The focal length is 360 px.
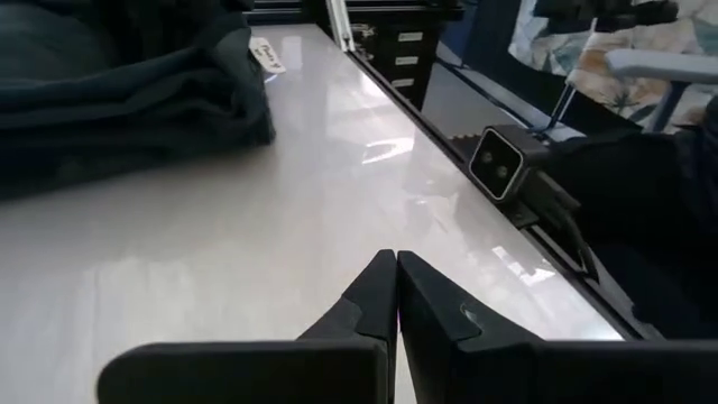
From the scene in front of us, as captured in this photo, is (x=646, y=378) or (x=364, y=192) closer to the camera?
(x=646, y=378)

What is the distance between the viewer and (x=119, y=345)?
0.614 ft

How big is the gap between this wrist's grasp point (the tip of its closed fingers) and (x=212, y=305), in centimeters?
14.5

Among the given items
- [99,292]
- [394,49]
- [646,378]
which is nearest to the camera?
[646,378]

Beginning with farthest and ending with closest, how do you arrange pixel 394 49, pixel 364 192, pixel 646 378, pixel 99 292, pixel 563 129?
pixel 563 129, pixel 394 49, pixel 364 192, pixel 99 292, pixel 646 378

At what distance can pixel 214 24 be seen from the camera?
287 mm

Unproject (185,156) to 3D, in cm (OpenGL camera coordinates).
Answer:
(-15.1, 4.2, -30.9)

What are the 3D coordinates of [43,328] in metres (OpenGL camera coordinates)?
(-0.168, -0.064, -0.189)

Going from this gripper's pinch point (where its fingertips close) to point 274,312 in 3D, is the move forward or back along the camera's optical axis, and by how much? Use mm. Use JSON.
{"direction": "forward", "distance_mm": 103}

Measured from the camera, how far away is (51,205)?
25.3cm

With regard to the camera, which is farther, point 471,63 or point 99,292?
point 471,63

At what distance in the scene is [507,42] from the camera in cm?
229.2

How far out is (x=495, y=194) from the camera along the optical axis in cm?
29.4

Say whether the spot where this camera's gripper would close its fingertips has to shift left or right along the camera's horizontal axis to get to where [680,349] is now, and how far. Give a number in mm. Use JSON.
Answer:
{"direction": "right", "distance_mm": 21}

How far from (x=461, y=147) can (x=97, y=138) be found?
302 mm

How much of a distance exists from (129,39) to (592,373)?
0.399m

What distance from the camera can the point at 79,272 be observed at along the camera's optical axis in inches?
8.52

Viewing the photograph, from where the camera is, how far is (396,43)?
63.8cm

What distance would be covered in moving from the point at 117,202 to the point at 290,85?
9.51 inches

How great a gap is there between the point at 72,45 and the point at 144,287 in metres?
0.224

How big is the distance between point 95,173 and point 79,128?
0.041 m

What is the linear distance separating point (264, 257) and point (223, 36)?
0.176 metres

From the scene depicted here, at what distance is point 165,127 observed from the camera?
0.272m

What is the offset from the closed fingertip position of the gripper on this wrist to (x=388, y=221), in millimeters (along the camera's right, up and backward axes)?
(10, 7, -170)

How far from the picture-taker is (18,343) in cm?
18.2

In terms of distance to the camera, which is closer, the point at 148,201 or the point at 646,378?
the point at 646,378

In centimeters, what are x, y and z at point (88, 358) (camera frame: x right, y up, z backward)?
(-13.7, -7.7, -18.0)
